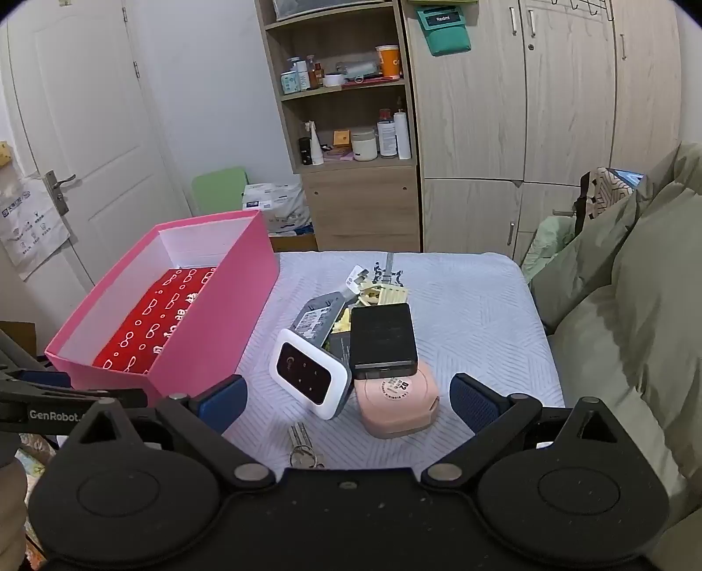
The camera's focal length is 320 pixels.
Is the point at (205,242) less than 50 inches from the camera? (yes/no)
yes
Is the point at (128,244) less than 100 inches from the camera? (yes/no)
yes
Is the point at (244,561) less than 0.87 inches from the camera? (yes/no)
no
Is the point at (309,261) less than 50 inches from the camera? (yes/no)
yes
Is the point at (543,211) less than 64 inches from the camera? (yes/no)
yes
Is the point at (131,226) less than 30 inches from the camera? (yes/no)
no
